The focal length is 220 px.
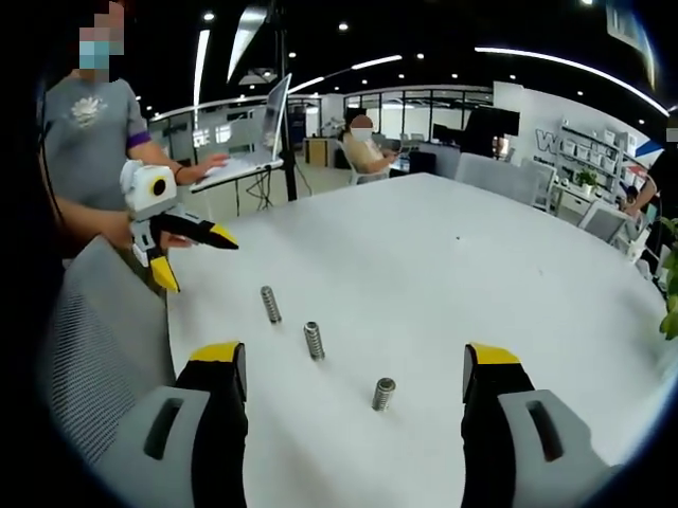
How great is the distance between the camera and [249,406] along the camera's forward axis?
0.17m

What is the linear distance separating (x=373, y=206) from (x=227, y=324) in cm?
52.1

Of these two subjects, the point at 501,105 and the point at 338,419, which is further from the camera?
the point at 501,105

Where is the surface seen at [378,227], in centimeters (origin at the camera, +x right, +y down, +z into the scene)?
(7.5, -5.2, 53.6)

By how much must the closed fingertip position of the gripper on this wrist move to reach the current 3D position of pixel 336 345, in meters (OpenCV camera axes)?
(-0.018, 0.055, 0.125)

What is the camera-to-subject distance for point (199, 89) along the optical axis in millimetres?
3507

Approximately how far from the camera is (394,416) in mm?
168

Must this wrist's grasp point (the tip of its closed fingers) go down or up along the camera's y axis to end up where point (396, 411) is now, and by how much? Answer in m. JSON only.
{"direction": "down", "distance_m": 0.098}

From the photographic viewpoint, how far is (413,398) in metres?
0.18

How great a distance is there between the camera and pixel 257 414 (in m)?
0.17

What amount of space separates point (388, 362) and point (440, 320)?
0.327 feet

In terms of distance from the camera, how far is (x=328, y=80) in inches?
189.86

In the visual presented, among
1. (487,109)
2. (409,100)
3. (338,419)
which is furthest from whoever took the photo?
(409,100)

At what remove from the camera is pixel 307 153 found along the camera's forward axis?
214.33 inches

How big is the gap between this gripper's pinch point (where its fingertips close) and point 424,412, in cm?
13.0

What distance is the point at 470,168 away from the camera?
3.288 feet

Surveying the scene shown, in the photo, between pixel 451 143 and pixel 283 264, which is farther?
pixel 451 143

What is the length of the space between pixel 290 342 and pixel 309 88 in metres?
6.56

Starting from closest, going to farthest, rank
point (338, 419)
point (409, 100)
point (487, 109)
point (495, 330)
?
point (338, 419) < point (495, 330) < point (487, 109) < point (409, 100)

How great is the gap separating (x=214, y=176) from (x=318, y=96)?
19.833 feet

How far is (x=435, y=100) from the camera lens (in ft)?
14.74

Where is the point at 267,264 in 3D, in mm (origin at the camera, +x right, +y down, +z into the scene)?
(-151, 29, 403)

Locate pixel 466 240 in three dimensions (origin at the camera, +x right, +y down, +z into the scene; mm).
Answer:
(278, -18, 473)

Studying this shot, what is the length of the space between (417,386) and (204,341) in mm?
272

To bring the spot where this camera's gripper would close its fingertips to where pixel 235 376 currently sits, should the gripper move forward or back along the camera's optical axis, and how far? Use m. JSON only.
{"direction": "back", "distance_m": 0.051}

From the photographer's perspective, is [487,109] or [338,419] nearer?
[338,419]

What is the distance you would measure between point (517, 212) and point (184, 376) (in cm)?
96.4
